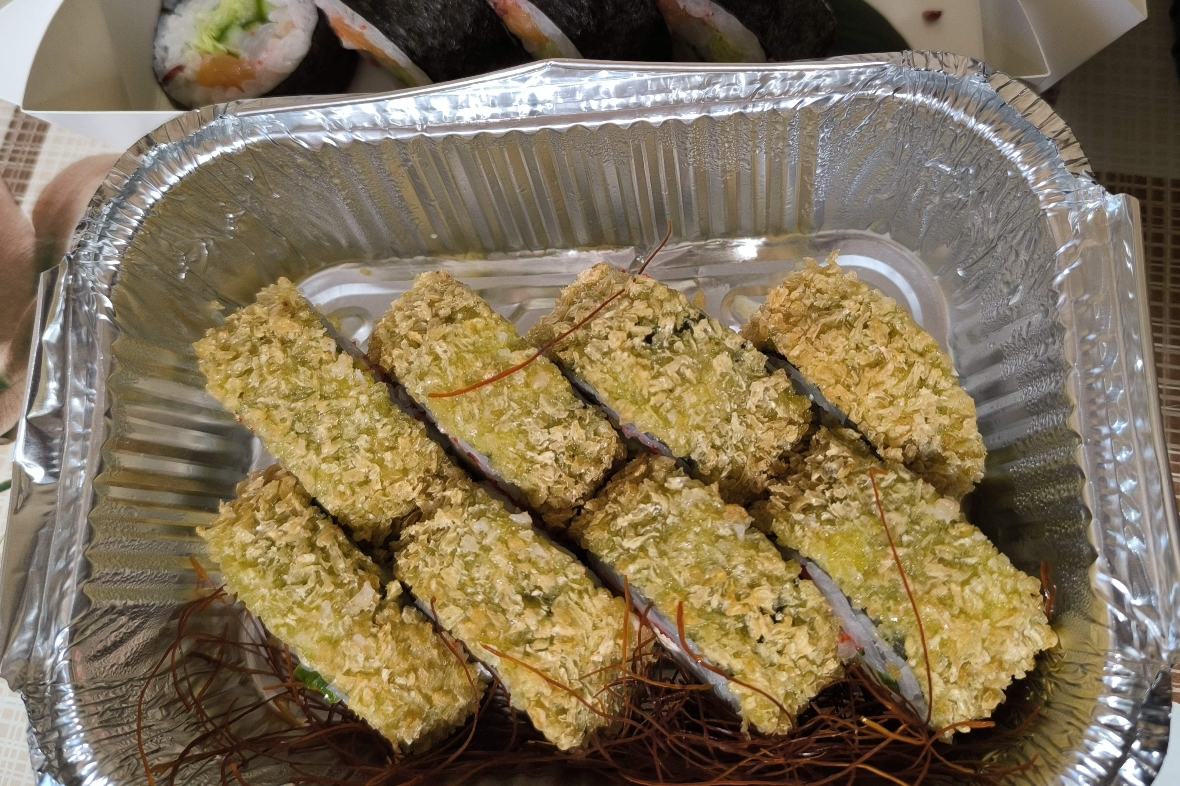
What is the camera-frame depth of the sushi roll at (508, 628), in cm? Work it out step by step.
Opposite edges: (423, 507), (620, 704)
Physical span parallel to the image plane ≈ 5.6 cm
Apparent span = √((620 − 423)² + (704 − 507)²) = 279 px
Focal length ≈ 1040 px
Distance from the camera = focal length × physical span / apparent span = 1040 × 5.6 / 279 = 20.9 cm
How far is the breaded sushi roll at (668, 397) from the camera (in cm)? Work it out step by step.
Opposite edges: (566, 290), (789, 452)
Physical span parallel to the image plane ≈ 5.8 cm
Apparent span = √((789 − 566)² + (452 − 290)²) = 276 px
Distance from the camera = focal length × physical span / apparent span = 1040 × 5.8 / 276 = 21.9 cm
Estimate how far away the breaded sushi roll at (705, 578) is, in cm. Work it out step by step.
Opposite edges: (610, 478), (820, 689)
Physical span parallel to the image plane ≈ 5.9 cm
Apparent span = √((820 − 610)² + (689 − 478)²) = 298 px
Distance from the camera = focal length × physical span / apparent span = 1040 × 5.9 / 298 = 20.6 cm
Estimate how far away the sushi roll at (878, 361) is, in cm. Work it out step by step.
Opposite edges: (771, 291), (983, 478)
Physical span parallel to the image plane ≈ 5.9 cm
Apparent span = √((983 − 771)² + (478 − 291)²) = 283 px
Distance from the camera = focal length × physical span / apparent span = 1040 × 5.9 / 283 = 21.7 cm
